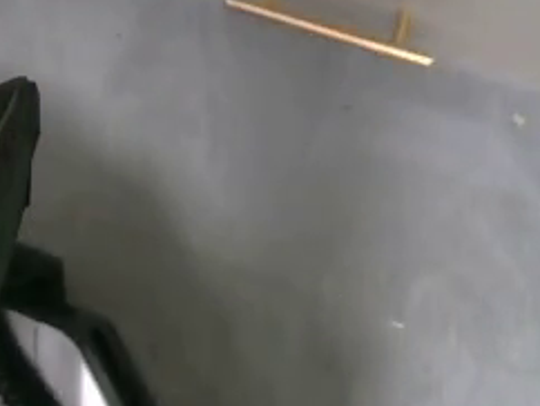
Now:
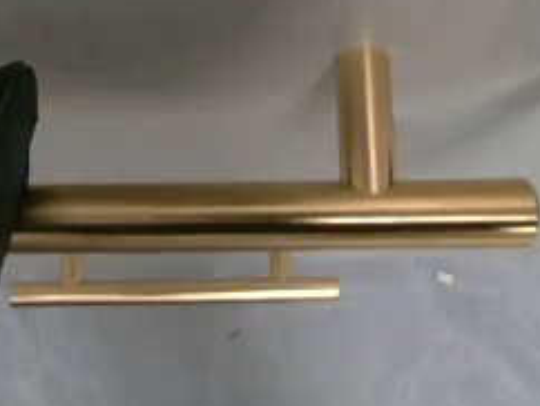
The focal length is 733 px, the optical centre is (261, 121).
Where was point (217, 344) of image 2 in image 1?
[335, 112]
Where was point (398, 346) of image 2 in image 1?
[465, 157]
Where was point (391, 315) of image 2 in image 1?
[468, 134]
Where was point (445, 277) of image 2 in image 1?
[518, 119]
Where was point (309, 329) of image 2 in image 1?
[404, 123]
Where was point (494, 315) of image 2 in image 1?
out of view
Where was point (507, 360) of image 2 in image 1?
out of view
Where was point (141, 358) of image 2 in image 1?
[280, 103]
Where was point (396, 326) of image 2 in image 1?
[468, 143]
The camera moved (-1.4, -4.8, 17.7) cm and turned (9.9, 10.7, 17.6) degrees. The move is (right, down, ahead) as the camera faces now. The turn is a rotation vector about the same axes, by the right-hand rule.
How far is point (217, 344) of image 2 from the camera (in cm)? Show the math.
Same point in image 1: (335, 112)
Lens distortion: small
Without the rotation = (335, 112) rotated by (-9.9, -10.7, -17.6) degrees = (213, 237)
Shift in y = 237 - 344 = -107 px
Pixels from centre = 237 - 121 = 116 px
Depth = (focal length · move down - pixels from centre · move ahead) / shift = (733 · (-4.8) - 116 · 17.7) / (-107) = (-3518.4 - 2053.2) / (-107) = -5571.6 / (-107) = 52.1 cm
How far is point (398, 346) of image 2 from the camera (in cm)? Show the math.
Same point in image 1: (465, 157)
Lens distortion: small
Without the rotation = (465, 157) rotated by (-9.9, -10.7, -17.6) degrees = (348, 239)
Shift in y = 239 - 346 = -107 px
Pixels from centre = 239 - 121 = 118 px
Depth = (focal length · move down - pixels from centre · move ahead) / shift = (733 · (-4.8) - 118 · 17.7) / (-107) = (-3518.4 - 2088.6) / (-107) = -5607 / (-107) = 52.4 cm
